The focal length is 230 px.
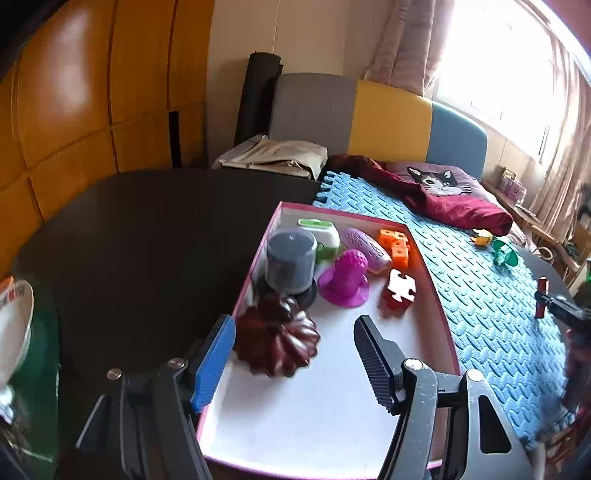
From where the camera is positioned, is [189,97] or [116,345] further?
[189,97]

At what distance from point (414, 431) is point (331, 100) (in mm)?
1106

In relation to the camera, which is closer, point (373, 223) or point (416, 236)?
point (373, 223)

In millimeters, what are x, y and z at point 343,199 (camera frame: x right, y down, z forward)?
(93, -110, 407)

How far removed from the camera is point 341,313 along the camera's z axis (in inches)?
8.29

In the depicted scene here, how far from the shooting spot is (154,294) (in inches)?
9.17

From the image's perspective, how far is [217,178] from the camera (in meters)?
0.484

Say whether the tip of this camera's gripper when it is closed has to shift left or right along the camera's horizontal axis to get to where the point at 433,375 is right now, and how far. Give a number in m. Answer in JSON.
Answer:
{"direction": "right", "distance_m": 0.051}

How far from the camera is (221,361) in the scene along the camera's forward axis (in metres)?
0.094

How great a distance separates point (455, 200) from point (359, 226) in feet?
1.119

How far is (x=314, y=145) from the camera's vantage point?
773mm

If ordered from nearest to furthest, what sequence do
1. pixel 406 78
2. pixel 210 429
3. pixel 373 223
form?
1. pixel 210 429
2. pixel 373 223
3. pixel 406 78

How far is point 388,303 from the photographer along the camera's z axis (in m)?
0.219

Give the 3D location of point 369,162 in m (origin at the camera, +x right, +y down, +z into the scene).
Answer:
(0.233, -0.291, 0.620)

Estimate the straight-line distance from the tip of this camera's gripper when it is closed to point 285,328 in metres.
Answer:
0.026

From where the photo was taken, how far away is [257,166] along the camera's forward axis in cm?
59.7

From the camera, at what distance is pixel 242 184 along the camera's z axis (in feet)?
1.518

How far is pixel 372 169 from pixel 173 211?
1.532 feet

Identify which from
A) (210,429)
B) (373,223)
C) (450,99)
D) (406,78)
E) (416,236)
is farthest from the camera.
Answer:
(450,99)

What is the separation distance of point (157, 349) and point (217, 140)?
4.609ft

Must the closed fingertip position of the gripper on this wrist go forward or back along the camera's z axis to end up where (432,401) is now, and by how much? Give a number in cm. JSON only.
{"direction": "back", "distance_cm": 8.0}

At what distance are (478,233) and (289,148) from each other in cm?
61.7

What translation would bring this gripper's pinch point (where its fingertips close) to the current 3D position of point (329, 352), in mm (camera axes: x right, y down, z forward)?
(30, 44, 48)

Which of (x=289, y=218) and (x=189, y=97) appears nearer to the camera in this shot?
(x=289, y=218)

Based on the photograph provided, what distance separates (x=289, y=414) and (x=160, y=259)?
10.14 inches

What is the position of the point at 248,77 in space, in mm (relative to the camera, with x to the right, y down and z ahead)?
(-230, -931, 879)

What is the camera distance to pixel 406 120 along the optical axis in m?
0.798
